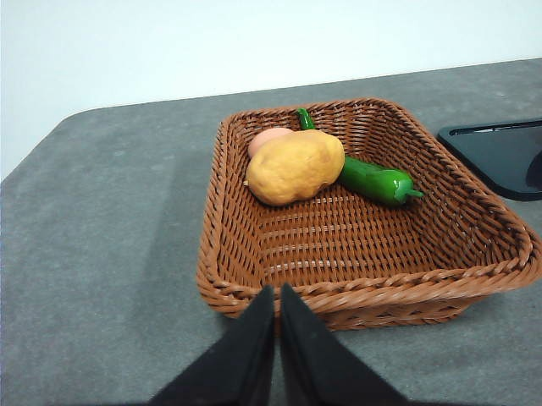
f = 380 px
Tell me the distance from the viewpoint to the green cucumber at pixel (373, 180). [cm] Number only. 33.4
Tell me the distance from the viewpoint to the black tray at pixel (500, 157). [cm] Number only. 42.1
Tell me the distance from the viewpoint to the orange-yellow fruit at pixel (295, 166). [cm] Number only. 32.8
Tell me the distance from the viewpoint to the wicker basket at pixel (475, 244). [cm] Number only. 25.2
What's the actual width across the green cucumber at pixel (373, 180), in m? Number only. 0.032
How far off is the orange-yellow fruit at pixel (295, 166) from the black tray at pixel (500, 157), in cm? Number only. 24.6
